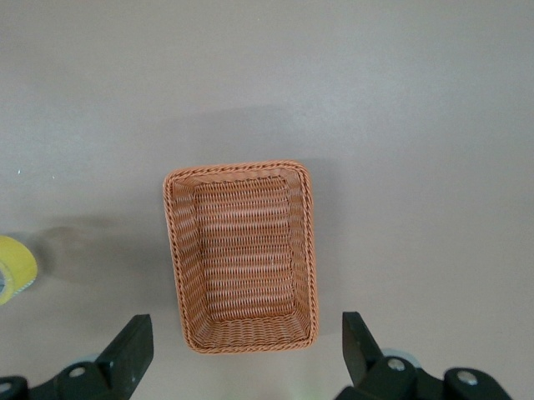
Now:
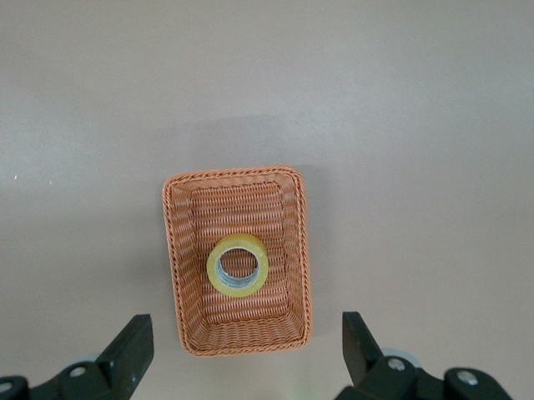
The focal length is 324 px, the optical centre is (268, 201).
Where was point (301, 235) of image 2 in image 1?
[307, 233]
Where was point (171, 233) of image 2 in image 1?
[172, 230]
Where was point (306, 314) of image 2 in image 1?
[312, 314]
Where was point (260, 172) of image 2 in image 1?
[264, 167]
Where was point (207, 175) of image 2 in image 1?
[208, 170]
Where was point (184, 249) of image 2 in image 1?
[187, 246]
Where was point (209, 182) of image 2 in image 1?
[211, 177]
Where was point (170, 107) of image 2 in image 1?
[171, 98]
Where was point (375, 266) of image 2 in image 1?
[386, 265]
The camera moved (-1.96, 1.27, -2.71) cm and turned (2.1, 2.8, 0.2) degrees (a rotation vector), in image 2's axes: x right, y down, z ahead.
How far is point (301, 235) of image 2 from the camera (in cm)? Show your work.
In image 1: (307, 233)
Lens distortion: small
Corrected for the turn = (307, 233) rotated by (-2.1, -2.8, -0.2) degrees = (291, 245)
Parallax in x = 291 - 301 = -10 px
Pixels from centre = 291 - 268 = 23 px
Depth = (focal length · move right - pixels from centre · move ahead) / parallax = (324 · (-1.96) - 23 · (-2.71)) / (-10) = (-635.04 - (-62.33)) / (-10) = -572.71 / (-10) = 57.3 cm
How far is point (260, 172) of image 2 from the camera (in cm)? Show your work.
In image 1: (264, 167)
Lens distortion: small
Corrected for the turn = (264, 167) rotated by (-2.1, -2.8, -0.2) degrees = (248, 179)
Parallax in x = 248 - 260 = -12 px
Pixels from centre = 248 - 268 = -20 px
Depth = (focal length · move right - pixels from centre · move ahead) / parallax = (324 · (-1.96) - (-20) · (-2.71)) / (-12) = (-635.04 - 54.2) / (-12) = -689.24 / (-12) = 57.4 cm
